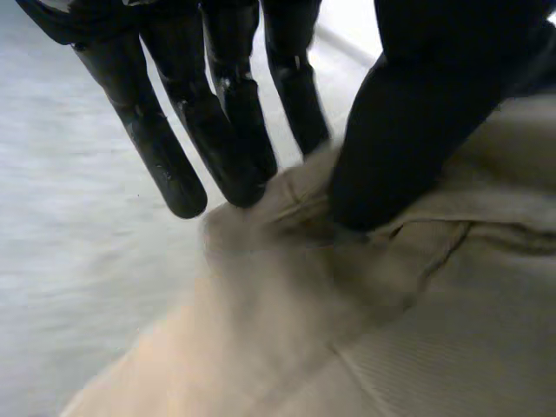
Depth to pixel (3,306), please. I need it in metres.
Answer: 0.536 metres.
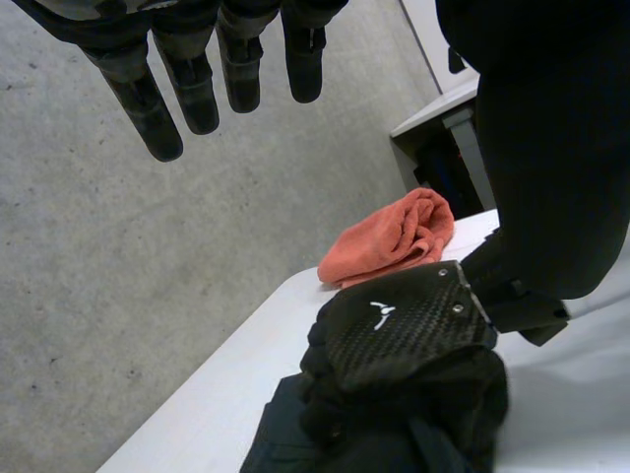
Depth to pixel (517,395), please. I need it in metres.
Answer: 0.303 metres.
